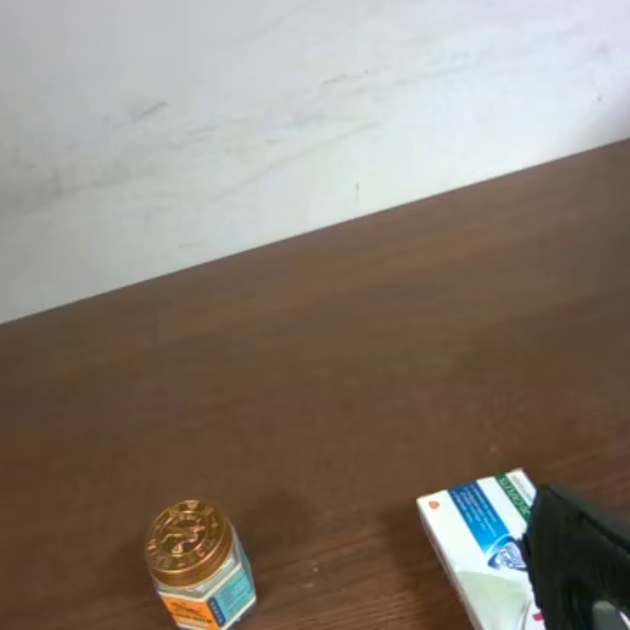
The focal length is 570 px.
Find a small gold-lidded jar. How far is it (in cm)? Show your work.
Pixel: (198, 567)
Opposite edges: (156, 584), (242, 549)
Apparent size = √((242 − 156)² + (584 − 549)²) = 93 px
Real size ≈ 3.9 cm
Distance from the camera = focal length × real size / apparent size = 570 × 3.9 / 93 = 23.9 cm
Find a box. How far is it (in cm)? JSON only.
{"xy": [475, 515], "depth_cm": 24.5}
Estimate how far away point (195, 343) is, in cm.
48.6
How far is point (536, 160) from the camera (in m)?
0.615
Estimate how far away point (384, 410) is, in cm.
35.5
